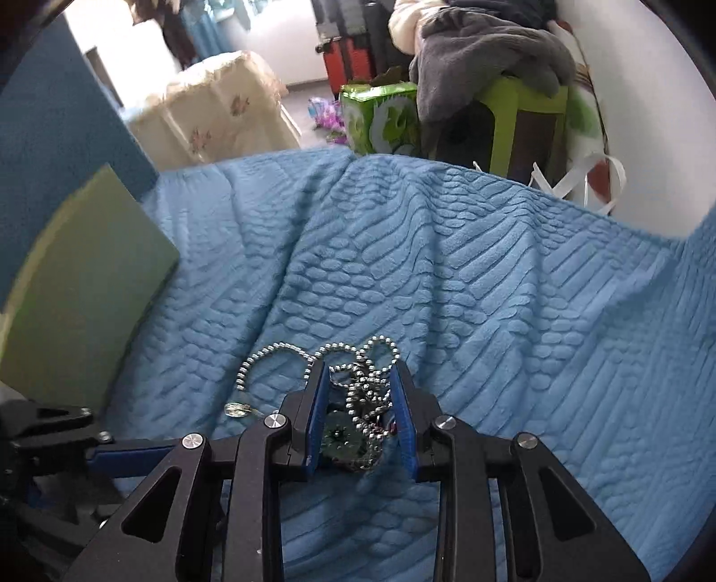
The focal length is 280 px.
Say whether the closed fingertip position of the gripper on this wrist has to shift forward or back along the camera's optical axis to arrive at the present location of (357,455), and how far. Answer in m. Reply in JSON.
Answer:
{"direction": "back", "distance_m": 0.026}

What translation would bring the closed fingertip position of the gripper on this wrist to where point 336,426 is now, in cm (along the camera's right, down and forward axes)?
(-0.9, 1.7, -2.3)

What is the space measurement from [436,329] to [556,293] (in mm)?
84

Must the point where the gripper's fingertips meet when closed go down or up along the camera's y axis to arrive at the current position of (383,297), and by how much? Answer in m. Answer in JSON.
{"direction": "up", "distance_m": 0.037}

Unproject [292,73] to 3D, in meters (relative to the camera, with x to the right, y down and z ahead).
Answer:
(-0.497, -1.780, 1.584)

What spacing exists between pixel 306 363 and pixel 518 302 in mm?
120

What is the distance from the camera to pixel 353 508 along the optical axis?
0.097 m

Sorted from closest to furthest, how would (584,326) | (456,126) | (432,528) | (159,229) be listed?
(432,528) < (584,326) < (159,229) < (456,126)

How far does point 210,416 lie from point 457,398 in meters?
0.130

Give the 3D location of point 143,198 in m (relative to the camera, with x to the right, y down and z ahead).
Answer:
(-0.337, -0.160, 0.318)

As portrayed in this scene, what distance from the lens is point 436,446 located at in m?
0.071

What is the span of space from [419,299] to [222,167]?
297 millimetres

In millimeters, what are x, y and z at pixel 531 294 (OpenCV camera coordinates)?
(99, -3, 132)

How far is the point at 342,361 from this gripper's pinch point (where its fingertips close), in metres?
0.011

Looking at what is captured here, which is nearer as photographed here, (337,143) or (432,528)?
(432,528)

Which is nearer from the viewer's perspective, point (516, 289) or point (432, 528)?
point (432, 528)

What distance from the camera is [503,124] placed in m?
0.358

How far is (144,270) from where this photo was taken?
0.555 feet

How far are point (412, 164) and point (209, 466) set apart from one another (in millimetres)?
230

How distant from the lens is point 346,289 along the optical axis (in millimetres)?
156

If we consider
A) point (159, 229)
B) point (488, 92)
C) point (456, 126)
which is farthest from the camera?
point (456, 126)

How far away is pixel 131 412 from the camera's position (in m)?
0.135

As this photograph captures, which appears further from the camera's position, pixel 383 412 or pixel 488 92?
pixel 488 92

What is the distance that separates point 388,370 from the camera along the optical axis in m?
0.128

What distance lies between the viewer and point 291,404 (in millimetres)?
89

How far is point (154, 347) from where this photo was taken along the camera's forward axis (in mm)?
160

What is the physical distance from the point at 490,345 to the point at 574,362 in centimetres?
5.6
